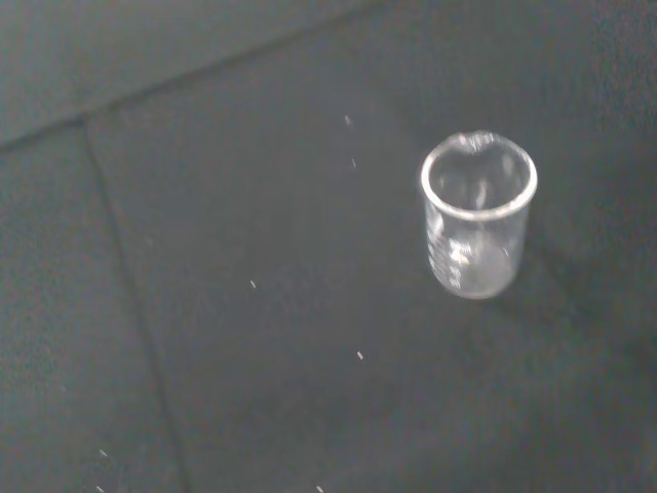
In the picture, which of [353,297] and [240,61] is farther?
[240,61]

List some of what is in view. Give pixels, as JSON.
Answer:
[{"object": "beaker", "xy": [477, 216]}]

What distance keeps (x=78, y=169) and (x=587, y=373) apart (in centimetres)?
37.4

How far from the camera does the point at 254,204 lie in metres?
0.426

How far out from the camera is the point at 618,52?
0.459 m

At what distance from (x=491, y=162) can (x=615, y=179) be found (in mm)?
91

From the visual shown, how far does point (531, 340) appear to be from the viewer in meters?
0.336

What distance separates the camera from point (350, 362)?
34.4cm

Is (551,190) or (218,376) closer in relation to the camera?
(218,376)

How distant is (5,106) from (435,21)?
1.202ft

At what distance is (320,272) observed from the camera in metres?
0.384

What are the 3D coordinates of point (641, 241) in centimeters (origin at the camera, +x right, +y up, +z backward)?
(17.7, 0.3, -36.3)

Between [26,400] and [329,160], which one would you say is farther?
[329,160]

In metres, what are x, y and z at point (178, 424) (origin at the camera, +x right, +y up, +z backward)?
(-0.082, -0.095, -0.339)

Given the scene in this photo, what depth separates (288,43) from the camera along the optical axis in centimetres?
52.9

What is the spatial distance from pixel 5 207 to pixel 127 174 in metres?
0.091

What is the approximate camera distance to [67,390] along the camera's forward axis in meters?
0.363

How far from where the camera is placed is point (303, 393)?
338 mm
